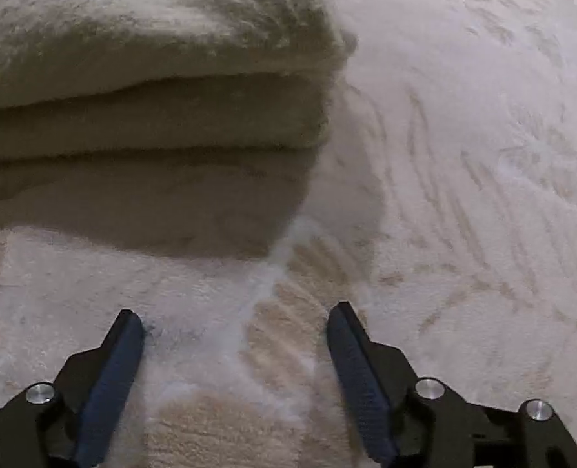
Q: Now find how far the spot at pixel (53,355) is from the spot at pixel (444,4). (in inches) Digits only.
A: 12.9
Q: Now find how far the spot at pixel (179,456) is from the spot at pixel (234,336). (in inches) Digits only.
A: 1.6
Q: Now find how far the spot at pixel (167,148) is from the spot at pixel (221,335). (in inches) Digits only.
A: 3.0
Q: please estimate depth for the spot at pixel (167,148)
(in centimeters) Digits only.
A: 14.8
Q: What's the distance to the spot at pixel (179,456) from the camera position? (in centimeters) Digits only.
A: 9.2
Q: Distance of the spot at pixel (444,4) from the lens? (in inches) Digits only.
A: 10.1
